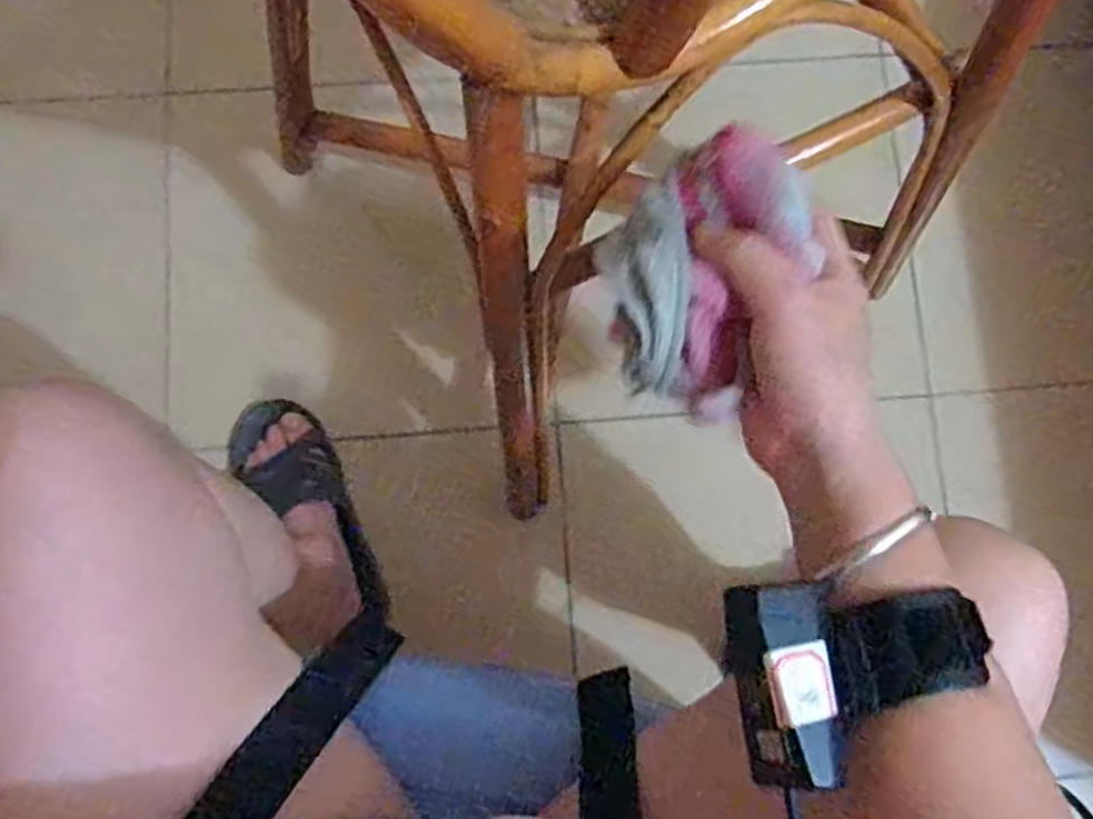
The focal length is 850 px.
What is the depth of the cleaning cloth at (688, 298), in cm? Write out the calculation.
Edge pixels: (775, 146), (629, 386)
Physical span: about 12.3 cm
Apparent span = sqrt((775 - 629)^2 + (386 - 146)^2) = 281 px
Depth = focal length * physical span / apparent span = 850 * 12.3 / 281 = 37.2 cm
